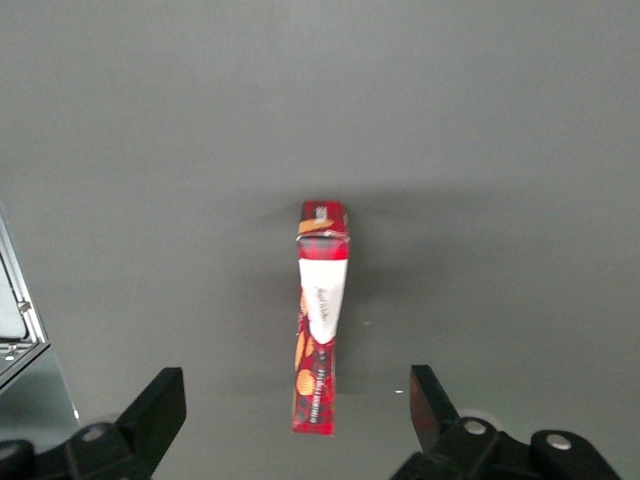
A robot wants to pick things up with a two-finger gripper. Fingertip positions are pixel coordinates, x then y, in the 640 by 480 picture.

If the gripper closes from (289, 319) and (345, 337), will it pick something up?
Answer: Yes

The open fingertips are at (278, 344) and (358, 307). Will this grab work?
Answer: Yes

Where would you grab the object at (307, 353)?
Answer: [[288, 326], [345, 328]]

